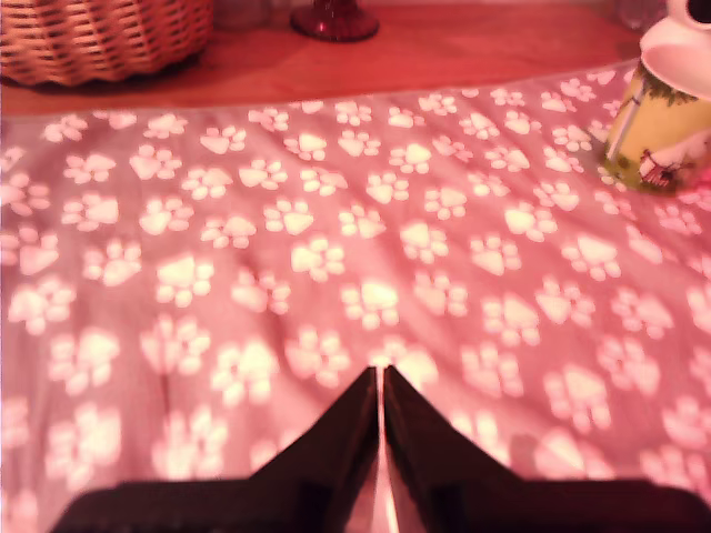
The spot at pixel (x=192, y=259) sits 28.7 cm from the camera.
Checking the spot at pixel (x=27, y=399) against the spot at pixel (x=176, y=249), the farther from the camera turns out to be the spot at pixel (x=176, y=249).
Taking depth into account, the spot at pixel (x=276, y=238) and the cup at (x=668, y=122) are 26.8 cm apart.
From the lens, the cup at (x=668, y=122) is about 33.3 cm away.
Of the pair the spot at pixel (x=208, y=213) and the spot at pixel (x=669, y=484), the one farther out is the spot at pixel (x=208, y=213).
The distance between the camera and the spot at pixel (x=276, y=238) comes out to 30.6 cm.
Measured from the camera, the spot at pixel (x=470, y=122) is 41.5 cm away.
